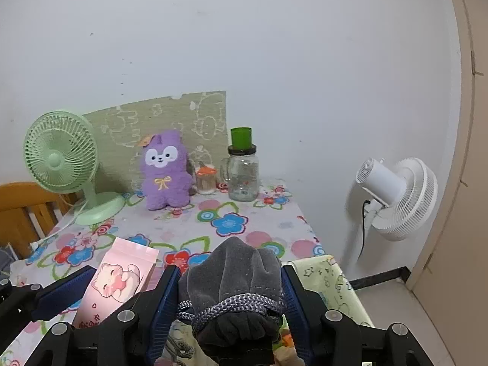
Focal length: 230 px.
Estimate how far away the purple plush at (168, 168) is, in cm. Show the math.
True span ~ 11.9 cm
Opposite edges: (142, 172), (186, 167)
Apparent span = sqrt((186 - 142)**2 + (172 - 167)**2) = 44 px
Depth = focal length * true span / apparent span = 230 * 11.9 / 44 = 62.2 cm
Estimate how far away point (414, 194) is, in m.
0.513
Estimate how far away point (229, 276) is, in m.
0.097
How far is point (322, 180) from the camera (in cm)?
75.3
